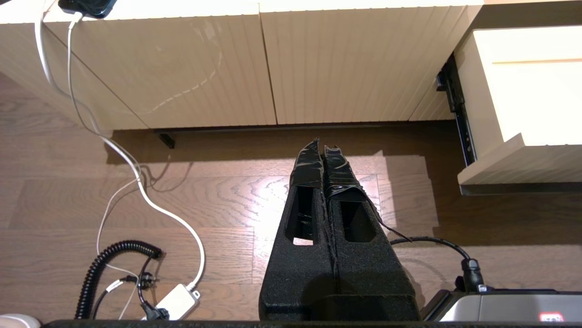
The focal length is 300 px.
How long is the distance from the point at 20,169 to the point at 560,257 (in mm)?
1411

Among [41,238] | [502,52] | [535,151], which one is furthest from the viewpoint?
[41,238]

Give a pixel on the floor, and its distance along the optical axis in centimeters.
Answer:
[161, 183], 81.4 centimeters

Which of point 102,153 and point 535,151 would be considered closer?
point 535,151

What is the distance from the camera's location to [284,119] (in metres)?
0.70

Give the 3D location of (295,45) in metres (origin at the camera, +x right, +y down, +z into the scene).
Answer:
(0.010, -0.193, 0.475)

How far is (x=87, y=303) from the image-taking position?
2.379 ft

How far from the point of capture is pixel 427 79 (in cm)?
56.0

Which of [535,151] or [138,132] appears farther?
[138,132]

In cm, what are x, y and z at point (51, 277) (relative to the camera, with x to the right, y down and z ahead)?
(-59.6, 27.0, 76.3)

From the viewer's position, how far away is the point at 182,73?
1.747 feet

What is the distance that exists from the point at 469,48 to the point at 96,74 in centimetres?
62.8

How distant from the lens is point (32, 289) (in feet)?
2.48

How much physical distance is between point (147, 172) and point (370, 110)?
60.1cm

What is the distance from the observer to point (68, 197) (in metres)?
0.82

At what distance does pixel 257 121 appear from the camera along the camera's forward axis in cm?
70.6

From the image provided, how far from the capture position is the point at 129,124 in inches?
27.62

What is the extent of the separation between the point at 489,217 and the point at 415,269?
227mm
